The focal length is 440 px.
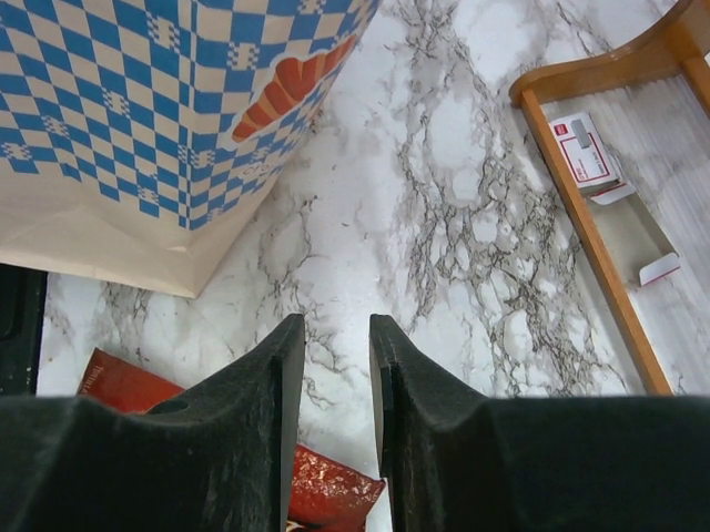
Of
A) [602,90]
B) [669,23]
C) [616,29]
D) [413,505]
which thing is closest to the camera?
[413,505]

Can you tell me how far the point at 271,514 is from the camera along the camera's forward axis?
0.087m

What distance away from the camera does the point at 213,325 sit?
13.29 inches

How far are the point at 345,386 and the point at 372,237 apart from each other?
0.121 metres

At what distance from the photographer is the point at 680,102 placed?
414 millimetres

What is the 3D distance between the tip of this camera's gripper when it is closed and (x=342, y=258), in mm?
210

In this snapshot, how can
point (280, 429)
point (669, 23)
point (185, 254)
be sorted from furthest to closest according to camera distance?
point (669, 23)
point (185, 254)
point (280, 429)

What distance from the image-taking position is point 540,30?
438 mm

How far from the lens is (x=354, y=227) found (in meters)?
0.366

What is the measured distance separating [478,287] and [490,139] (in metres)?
0.142

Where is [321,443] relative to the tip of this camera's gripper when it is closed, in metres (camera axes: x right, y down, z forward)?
(-0.019, 0.108, 0.164)

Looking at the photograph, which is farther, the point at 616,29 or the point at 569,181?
the point at 616,29

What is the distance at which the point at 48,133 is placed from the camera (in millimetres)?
214

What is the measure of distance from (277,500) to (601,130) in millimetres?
431

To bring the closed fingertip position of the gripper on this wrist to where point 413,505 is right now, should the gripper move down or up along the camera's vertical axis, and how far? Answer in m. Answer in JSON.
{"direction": "down", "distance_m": 0.020}

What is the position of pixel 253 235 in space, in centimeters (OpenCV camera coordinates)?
(-8.6, -2.7, 36.1)

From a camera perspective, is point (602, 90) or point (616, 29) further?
point (616, 29)

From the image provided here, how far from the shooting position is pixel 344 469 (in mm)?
280

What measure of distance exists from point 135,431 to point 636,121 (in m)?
0.488

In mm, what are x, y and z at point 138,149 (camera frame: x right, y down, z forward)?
(-108, -59, 215)

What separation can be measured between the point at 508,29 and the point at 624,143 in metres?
0.162

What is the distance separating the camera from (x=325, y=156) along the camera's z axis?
15.21 inches

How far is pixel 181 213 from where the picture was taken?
25.5 centimetres

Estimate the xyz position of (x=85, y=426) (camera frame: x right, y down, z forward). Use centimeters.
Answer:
(-2.1, 1.2, 3.3)

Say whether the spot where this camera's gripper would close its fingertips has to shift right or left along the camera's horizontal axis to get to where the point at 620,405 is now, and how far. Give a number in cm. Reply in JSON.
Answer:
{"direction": "right", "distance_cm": 2.8}

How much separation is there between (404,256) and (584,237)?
14.6 cm

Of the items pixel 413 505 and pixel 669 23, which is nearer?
pixel 413 505
